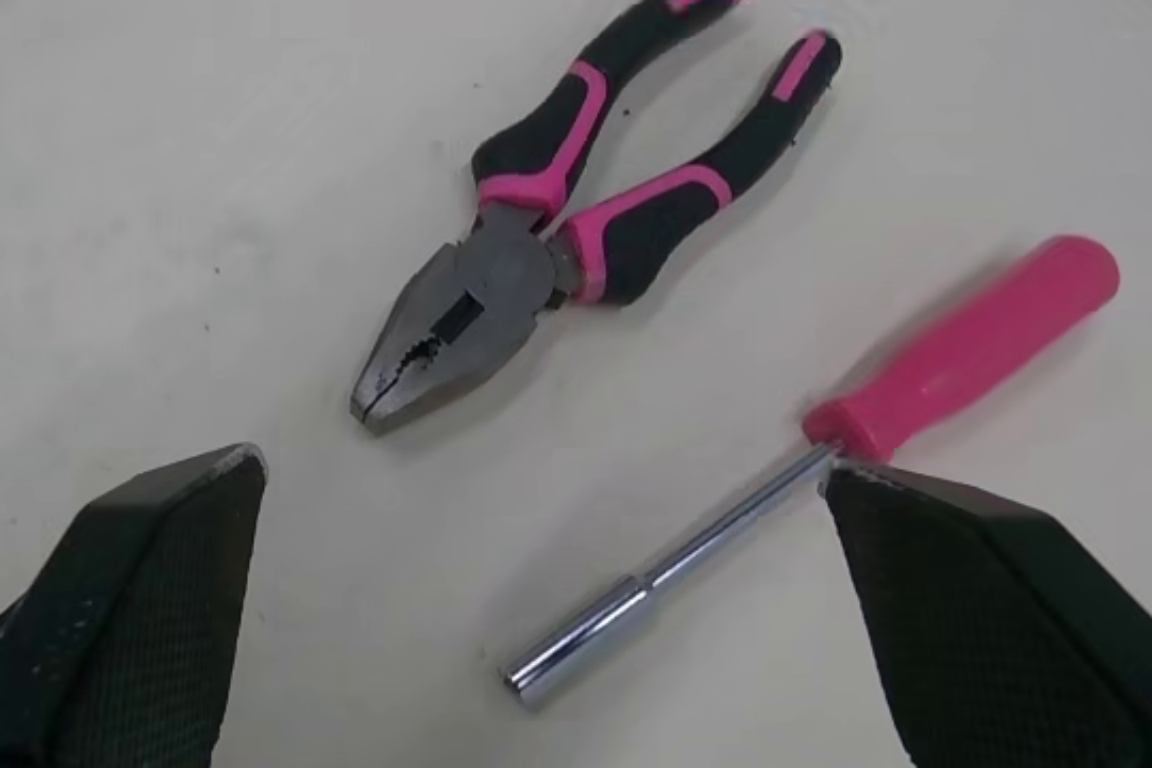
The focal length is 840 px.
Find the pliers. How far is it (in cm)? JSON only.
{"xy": [464, 316], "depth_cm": 16.8}
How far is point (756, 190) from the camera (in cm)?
20.4
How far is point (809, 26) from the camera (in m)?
0.22
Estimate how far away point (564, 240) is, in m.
0.18
